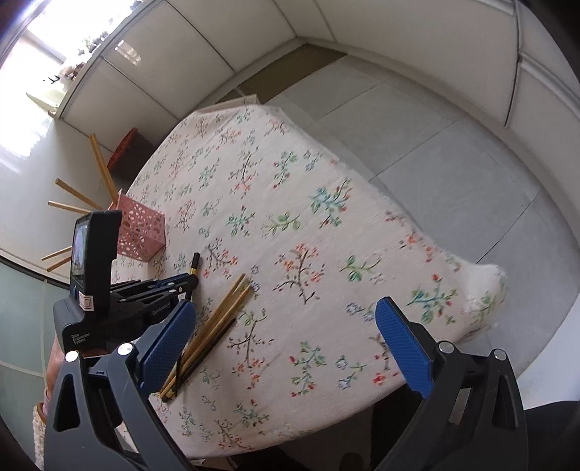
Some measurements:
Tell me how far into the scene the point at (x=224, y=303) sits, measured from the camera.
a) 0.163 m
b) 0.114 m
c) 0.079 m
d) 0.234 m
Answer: d
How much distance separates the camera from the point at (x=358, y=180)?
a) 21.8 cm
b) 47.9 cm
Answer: a
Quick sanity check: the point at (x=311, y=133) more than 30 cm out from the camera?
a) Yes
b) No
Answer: a
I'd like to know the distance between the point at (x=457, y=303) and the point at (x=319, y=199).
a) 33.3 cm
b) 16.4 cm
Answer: b
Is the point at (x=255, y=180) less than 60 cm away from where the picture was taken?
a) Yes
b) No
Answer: a
